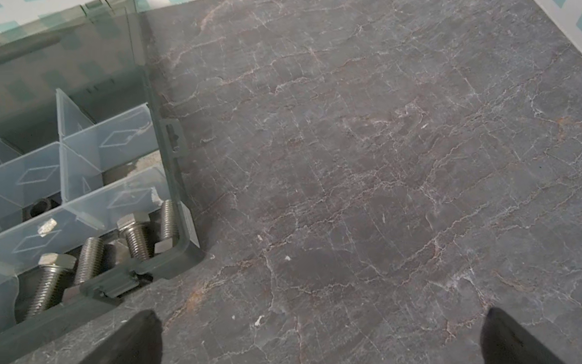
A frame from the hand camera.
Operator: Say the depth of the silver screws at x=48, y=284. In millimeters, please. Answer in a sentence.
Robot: From the lens, the silver screws at x=48, y=284 are about 283 mm away.
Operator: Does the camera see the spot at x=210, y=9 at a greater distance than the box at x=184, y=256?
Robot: Yep.
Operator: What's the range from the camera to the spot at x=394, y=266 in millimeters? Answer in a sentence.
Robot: The picture puts the spot at x=394, y=266 at a depth of 264 mm.
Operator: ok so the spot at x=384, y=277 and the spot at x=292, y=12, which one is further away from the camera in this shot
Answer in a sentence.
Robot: In this photo, of the spot at x=384, y=277 and the spot at x=292, y=12, the more distant one is the spot at x=292, y=12.
